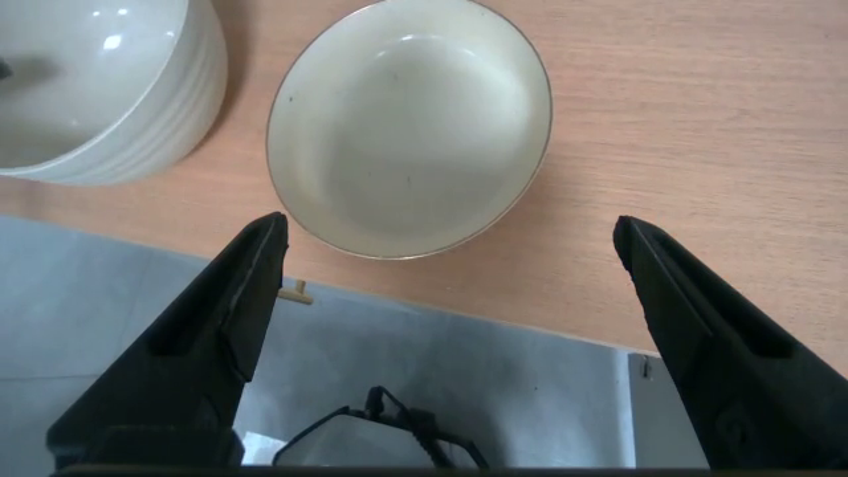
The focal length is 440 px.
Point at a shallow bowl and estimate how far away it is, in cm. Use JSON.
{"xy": [412, 126], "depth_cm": 25.0}
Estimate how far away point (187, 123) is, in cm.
22.3
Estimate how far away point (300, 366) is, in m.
1.017
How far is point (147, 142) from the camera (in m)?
0.209
